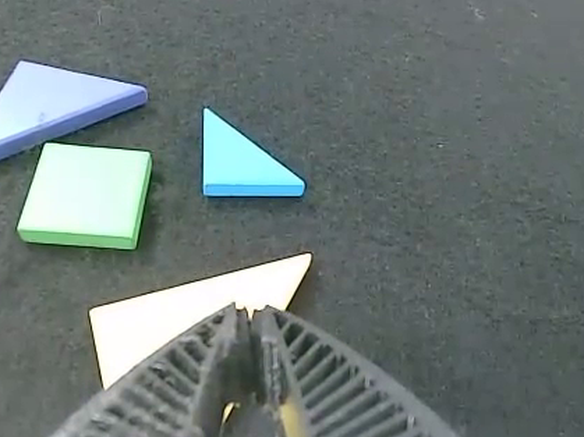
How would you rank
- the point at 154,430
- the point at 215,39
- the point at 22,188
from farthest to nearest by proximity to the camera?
the point at 215,39
the point at 22,188
the point at 154,430

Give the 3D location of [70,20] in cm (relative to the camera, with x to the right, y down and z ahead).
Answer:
(-8.7, -7.8, 25.1)

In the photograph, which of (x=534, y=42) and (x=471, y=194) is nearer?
(x=471, y=194)

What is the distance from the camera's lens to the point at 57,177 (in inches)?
8.17

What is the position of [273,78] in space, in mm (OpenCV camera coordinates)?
(-7, -54, 245)

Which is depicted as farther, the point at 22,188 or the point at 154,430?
the point at 22,188

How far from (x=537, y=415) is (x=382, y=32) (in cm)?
16.0

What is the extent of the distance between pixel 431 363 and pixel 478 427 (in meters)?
0.022

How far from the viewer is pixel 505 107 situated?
247 mm

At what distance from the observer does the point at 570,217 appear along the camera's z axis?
223mm

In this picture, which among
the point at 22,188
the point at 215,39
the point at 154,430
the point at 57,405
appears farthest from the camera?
the point at 215,39

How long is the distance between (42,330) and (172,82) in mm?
103

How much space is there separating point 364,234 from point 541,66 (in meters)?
0.115

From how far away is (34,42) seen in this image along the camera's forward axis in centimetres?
24.4

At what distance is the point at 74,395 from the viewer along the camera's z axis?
7.01 inches

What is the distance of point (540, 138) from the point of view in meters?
0.241

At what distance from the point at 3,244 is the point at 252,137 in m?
0.090

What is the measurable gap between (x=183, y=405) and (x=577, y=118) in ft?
0.682

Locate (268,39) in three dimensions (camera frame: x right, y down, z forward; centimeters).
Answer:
(-1.0, -7.2, 25.6)

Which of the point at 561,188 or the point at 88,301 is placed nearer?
the point at 88,301

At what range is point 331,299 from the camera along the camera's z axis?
19.9 cm

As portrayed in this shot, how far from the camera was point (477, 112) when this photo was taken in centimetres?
24.5

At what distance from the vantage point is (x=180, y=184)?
0.216m
